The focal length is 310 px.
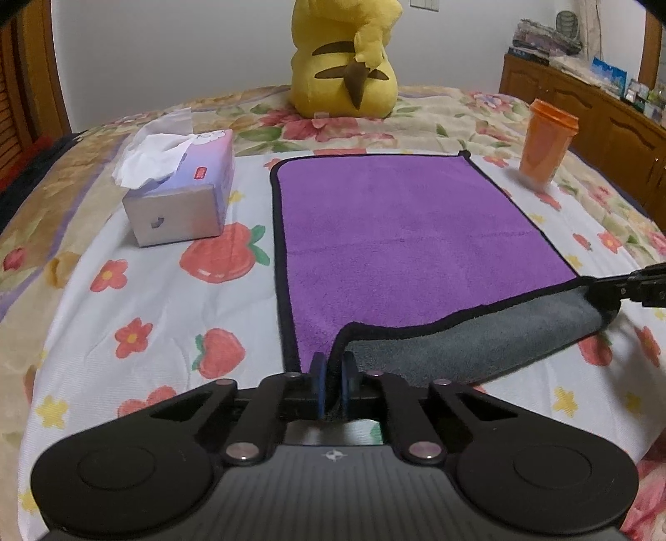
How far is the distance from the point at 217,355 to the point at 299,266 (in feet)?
0.31

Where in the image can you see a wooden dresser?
(591, 112)

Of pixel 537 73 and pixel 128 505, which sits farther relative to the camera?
pixel 537 73

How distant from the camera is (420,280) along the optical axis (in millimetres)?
236

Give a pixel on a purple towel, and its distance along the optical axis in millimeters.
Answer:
(408, 233), 276 millimeters

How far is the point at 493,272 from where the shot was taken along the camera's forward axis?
9.73 inches

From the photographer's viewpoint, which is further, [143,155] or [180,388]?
[143,155]

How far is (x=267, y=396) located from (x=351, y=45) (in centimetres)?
63.9

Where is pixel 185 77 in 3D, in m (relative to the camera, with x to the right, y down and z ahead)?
(-0.750, -1.043, 1.140)

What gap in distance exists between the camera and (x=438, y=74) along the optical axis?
1394 millimetres

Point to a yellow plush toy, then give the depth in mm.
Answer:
(346,58), 484 mm

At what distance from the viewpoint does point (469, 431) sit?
0.213 ft

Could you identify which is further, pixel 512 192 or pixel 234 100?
pixel 234 100

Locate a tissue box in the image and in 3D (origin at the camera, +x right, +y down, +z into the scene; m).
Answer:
(183, 196), at (-0.129, -0.077, 0.232)

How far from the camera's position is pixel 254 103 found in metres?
0.66

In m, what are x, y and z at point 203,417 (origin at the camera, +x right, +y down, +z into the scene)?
(-0.035, 0.034, 0.071)

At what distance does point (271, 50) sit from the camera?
1.16 m

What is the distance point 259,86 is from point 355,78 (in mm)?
1093

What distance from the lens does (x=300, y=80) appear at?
538mm

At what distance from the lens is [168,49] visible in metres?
0.99

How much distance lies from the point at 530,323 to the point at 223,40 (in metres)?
1.63
